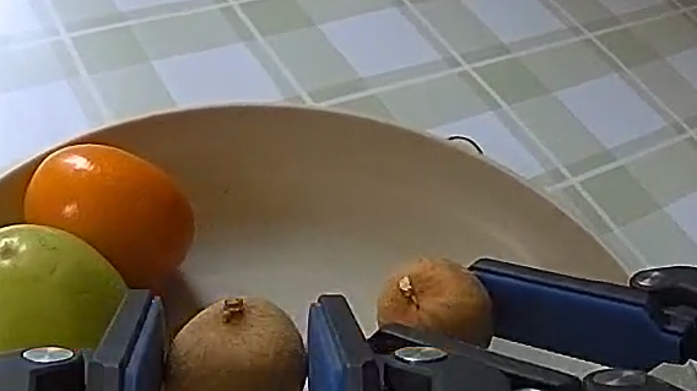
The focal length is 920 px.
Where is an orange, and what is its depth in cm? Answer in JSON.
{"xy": [114, 215], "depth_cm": 21.1}
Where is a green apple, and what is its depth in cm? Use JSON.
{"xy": [25, 300], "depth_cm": 17.5}
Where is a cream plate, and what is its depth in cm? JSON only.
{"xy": [372, 147], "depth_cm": 25.2}
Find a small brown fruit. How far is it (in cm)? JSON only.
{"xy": [233, 380], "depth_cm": 13.6}
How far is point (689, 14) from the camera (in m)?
0.37
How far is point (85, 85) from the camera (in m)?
0.30
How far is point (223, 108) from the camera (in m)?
0.25
